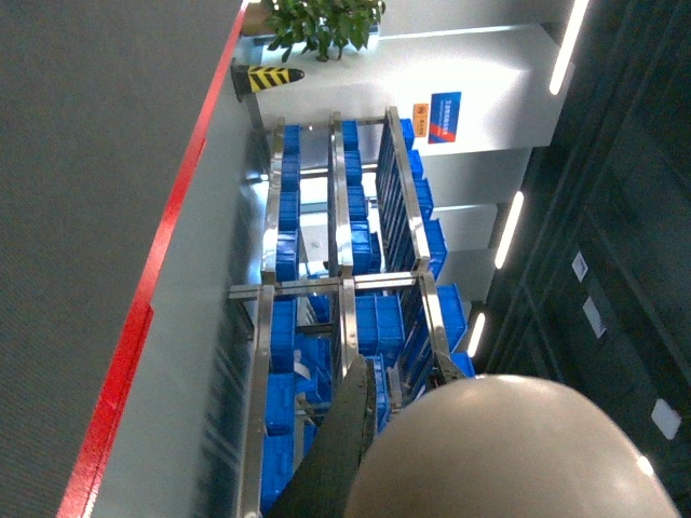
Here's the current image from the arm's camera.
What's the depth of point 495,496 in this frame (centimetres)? 7 cm
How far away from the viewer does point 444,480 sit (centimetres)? 7 cm
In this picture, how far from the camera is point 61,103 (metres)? 0.28 m
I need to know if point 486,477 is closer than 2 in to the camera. no
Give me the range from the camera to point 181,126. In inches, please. 19 in
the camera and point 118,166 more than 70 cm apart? no
